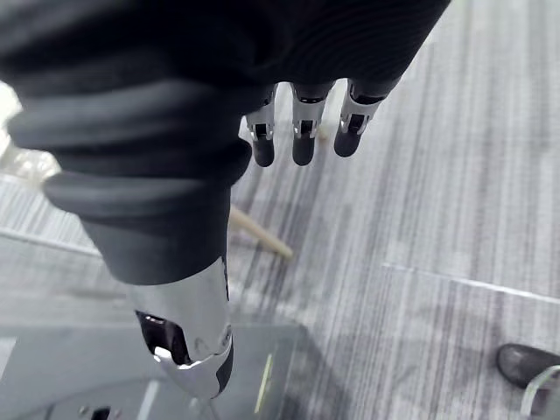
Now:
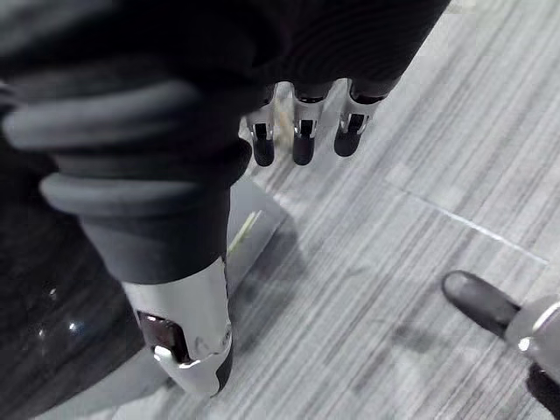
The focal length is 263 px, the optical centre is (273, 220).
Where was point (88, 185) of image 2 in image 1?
on the gripper
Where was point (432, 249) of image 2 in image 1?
[469, 327]
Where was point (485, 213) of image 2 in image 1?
[500, 272]
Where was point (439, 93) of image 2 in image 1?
[399, 162]
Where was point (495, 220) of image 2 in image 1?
[515, 277]
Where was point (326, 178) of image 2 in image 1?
[325, 274]
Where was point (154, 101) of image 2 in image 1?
on the gripper
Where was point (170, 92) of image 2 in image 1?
on the gripper
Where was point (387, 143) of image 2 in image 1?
[371, 222]
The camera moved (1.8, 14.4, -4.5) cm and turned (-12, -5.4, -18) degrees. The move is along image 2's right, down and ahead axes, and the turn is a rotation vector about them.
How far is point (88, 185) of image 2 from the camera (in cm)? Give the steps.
Same point in image 1: it moves with the camera, so can't triangulate
Depth by eye ≈ 4.5 cm
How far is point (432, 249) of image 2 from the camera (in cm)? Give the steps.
Same point in image 1: (469, 327)
Lens distortion: small
With the camera's turn undone = (469, 327) rotated by (12, 5.4, 18) degrees = (456, 330)
Disparity in y = 330 - 249 = 81 px
Pixels from centre = 330 - 220 = 110 px
Depth = (focal length * move down - pixels from centre * move ahead) / disparity = (263 * 14.4 - 110 * (-4.5)) / 81 = (3787.2 - (-495)) / 81 = 4282.2 / 81 = 52.9 cm
